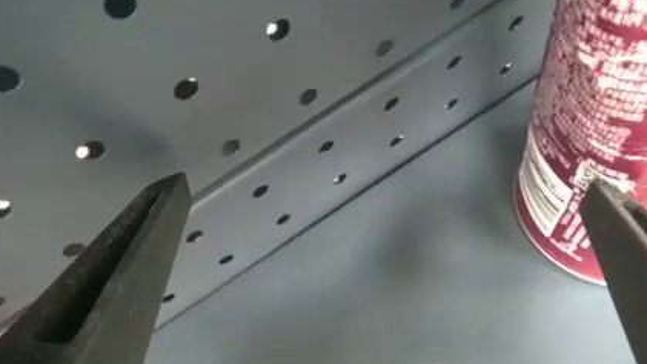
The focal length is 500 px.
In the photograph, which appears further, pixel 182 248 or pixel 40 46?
pixel 182 248

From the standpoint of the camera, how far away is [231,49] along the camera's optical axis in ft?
0.380

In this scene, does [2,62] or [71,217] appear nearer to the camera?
[2,62]

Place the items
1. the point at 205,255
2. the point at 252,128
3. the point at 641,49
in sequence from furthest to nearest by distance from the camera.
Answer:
the point at 205,255, the point at 252,128, the point at 641,49

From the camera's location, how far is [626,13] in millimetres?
85

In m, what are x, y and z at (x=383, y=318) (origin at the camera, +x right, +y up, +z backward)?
(0.021, -0.048, -0.173)

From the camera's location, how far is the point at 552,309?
0.162 metres

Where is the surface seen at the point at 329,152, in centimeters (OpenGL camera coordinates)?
(0.2, 0.9, -16.5)

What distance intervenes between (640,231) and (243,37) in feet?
0.306

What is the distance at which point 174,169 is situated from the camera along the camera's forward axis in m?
0.132

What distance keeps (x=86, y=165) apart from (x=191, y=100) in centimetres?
2.8

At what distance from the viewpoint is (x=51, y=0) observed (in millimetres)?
89

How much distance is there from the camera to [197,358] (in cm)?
18.0

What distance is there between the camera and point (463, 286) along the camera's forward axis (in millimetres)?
172

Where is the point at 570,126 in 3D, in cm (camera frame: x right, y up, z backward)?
(5.8, 1.3, -11.7)

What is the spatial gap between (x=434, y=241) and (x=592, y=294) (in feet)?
0.182

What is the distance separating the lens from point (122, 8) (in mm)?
96

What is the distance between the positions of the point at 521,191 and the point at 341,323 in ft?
0.254

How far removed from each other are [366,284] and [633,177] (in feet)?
0.313

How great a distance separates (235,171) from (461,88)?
3.44 inches

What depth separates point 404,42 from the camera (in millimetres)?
146

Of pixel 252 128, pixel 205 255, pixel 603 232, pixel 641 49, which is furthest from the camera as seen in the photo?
pixel 205 255

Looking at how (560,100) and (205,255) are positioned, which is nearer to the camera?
(560,100)
